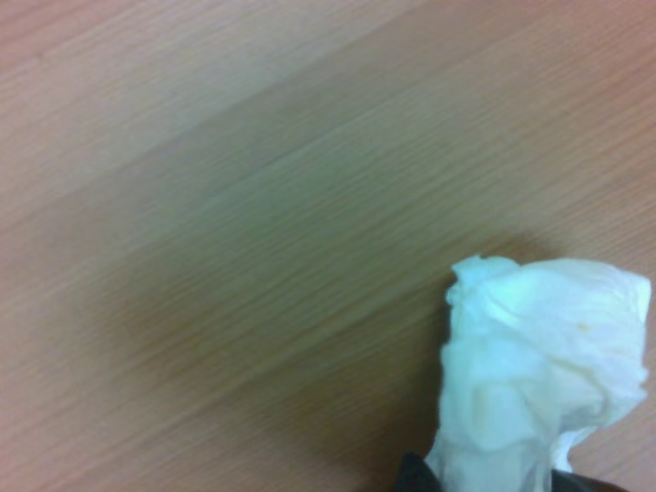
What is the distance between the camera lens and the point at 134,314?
129mm

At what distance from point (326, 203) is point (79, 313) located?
5.6 cm

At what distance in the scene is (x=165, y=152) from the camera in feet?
0.423

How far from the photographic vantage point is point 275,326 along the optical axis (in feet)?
0.433

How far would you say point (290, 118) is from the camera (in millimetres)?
131

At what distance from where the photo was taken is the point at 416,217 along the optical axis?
0.440ft

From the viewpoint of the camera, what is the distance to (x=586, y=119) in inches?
5.38

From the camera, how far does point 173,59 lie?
0.128m

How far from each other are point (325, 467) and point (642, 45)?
117 millimetres

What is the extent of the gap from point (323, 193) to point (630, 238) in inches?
2.78

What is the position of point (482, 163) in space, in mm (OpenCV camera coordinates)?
(32, -19, 135)

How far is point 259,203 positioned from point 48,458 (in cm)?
6.9

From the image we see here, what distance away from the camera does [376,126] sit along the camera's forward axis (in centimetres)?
13.2

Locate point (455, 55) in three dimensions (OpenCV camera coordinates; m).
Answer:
(0.026, -0.042, 0.133)

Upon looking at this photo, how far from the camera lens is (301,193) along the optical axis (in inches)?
5.17

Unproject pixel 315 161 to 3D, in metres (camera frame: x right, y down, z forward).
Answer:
(-0.005, -0.019, 0.131)

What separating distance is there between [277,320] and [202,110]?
0.154 ft
